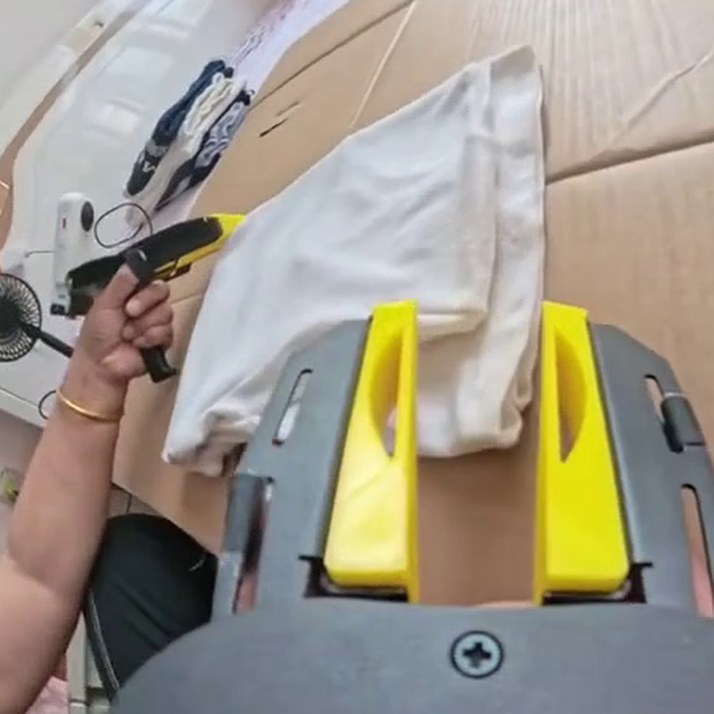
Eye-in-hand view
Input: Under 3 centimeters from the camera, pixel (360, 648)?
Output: No.
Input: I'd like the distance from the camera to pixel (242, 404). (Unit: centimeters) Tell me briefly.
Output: About 40.6 centimeters.
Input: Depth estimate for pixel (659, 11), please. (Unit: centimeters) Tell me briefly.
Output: Its depth is about 24.0 centimeters.
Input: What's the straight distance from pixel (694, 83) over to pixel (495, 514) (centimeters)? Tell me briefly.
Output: Somewhere around 30.3 centimeters.
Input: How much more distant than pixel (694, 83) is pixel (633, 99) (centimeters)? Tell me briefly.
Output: 3.4 centimeters, approximately.
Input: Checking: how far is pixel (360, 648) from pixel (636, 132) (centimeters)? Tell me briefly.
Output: 30.6 centimeters
